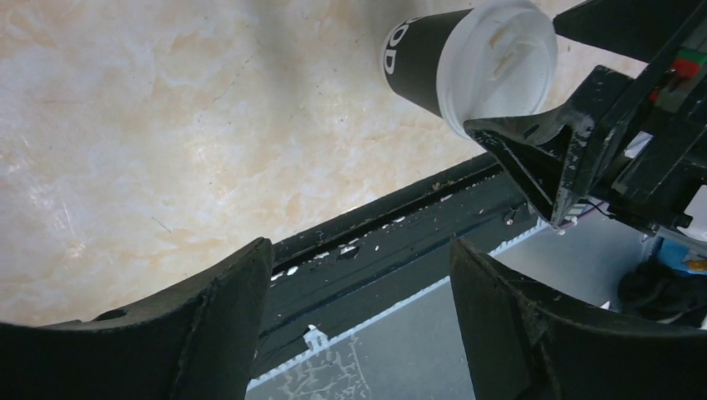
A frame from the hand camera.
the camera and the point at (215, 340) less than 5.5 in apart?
Yes
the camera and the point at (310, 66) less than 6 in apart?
No
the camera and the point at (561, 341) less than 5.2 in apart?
Yes
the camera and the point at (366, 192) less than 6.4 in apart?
No
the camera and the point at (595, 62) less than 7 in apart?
No
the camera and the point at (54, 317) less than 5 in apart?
No
